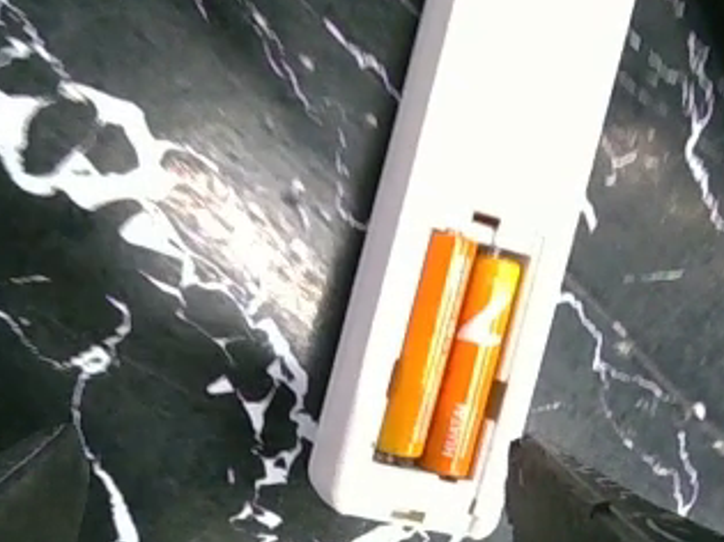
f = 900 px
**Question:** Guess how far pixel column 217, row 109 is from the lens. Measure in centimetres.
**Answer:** Somewhere near 17.5cm.

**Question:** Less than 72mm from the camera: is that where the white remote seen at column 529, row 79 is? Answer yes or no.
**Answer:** no

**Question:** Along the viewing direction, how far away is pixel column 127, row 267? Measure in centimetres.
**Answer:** Depth: 17.1cm.

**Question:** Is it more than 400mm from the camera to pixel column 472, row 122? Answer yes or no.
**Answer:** no

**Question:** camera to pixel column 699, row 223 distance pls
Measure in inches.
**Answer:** Somewhere near 8.2in.

